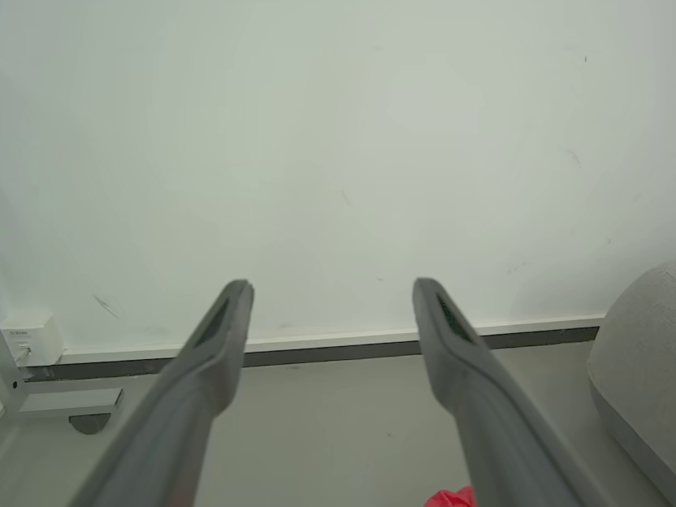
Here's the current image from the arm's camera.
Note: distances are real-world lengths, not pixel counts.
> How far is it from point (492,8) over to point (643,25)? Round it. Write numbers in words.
twenty-seven centimetres
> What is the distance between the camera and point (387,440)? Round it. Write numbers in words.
sixty-nine centimetres
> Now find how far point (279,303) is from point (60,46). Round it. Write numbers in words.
fifty-six centimetres
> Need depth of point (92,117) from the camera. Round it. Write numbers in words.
sixty-one centimetres
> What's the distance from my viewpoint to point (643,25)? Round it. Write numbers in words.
sixty-six centimetres
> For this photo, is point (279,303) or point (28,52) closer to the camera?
point (28,52)
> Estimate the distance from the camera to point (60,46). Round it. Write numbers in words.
fifty-six centimetres
